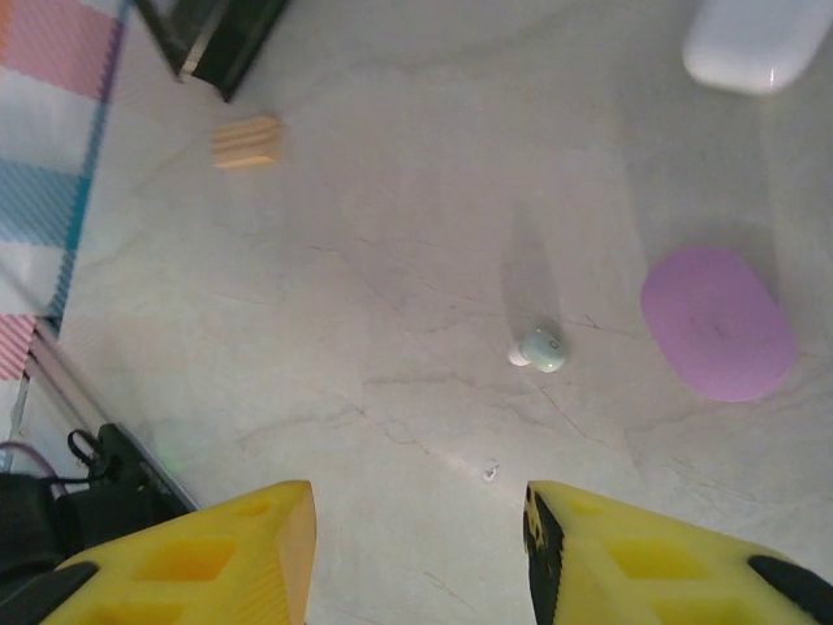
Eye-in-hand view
> Which object is smaller, the closed purple case at (716, 323) or the pale green earbud, in terms of real physical size?
The pale green earbud.
> relative to the closed purple case at (716, 323), is the pale green earbud left or right in the picture?
Left.
> To get the pale green earbud over to the closed white case at (755, 39), would it have to go right or left in the image?
Right.
